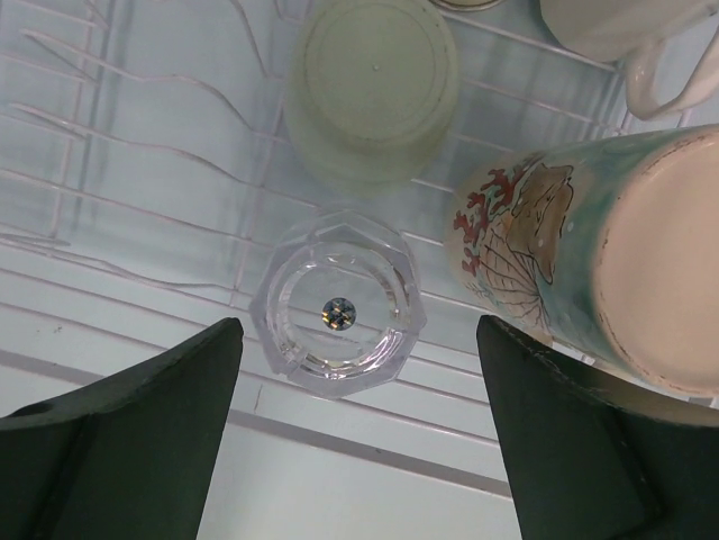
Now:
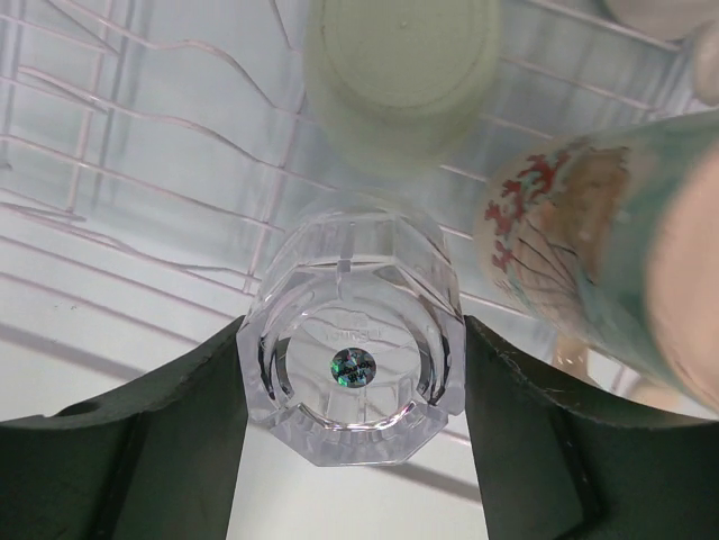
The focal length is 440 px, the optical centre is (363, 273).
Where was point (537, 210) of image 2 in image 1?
[500, 221]
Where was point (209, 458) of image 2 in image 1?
on the gripper
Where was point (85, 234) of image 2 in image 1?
[68, 258]
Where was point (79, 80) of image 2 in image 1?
[56, 108]
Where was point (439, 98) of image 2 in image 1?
[411, 129]
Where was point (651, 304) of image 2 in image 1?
[596, 300]
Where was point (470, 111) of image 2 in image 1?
[437, 138]
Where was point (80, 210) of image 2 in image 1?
[62, 235]
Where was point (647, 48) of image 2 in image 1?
[588, 68]
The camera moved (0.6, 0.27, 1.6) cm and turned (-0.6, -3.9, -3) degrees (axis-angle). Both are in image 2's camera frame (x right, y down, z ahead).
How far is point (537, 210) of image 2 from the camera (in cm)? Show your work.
In image 1: (500, 221)
Lens distortion: small
Corrected for the turn = (500, 221) rotated by (0.6, 3.9, 3) degrees = (537, 223)
Parallax in y = 223 − 210 = 13 px
Pixels from centre = 223 − 273 = -50 px
Depth = (focal length × move down − pixels from centre × move ahead) ÷ parallax = (440 × 0.27 − (-50) × 1.6) ÷ 13 = (118.8 − (-80)) ÷ 13 = 198.8 ÷ 13 = 15.3 cm
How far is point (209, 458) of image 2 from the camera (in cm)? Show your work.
In image 1: it moves with the camera, so can't triangulate
Depth ≈ 10.0 cm
